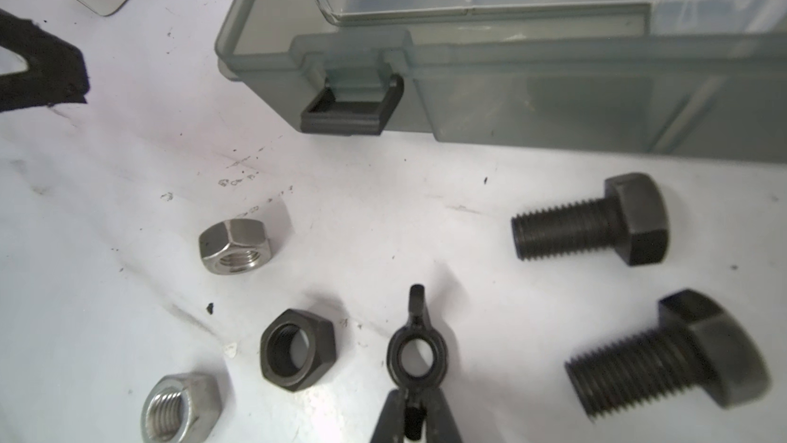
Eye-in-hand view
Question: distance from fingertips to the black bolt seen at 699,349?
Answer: ~76 mm

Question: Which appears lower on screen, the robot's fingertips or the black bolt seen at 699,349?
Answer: the robot's fingertips

